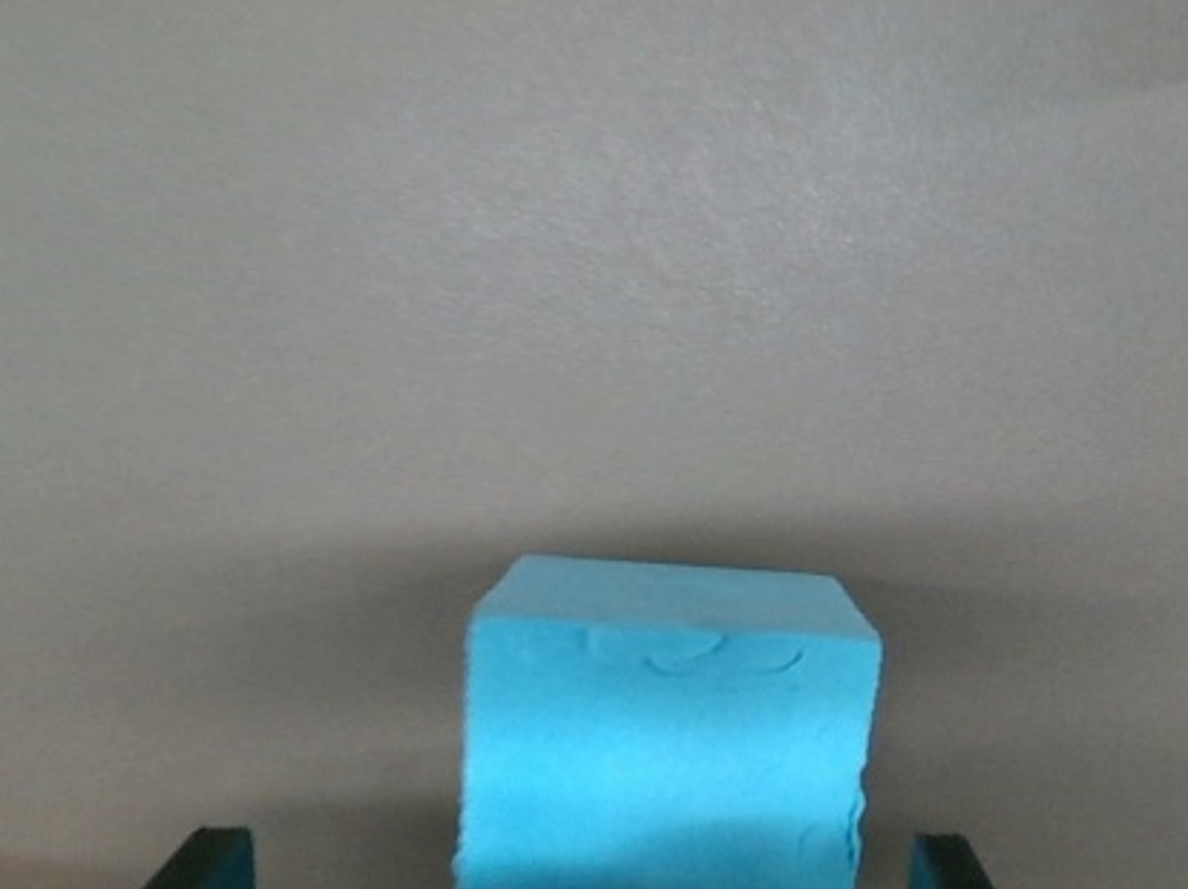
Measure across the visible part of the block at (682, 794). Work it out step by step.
Physical span: about 5.9 cm
Opposite edges: (465, 779), (861, 807)
Span in the image = sqrt((861 - 465)^2 + (807 - 779)^2) = 397 px
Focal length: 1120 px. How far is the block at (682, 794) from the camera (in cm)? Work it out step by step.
Distance = focal length * physical span / span in the image = 1120 * 5.9 / 397 = 16.6 cm
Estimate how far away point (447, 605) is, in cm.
22.1
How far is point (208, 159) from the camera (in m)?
0.22
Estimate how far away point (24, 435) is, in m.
0.22
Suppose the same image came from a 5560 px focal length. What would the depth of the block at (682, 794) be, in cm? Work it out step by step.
Distance = focal length * physical span / span in the image = 5560 * 5.9 / 397 = 82.6 cm
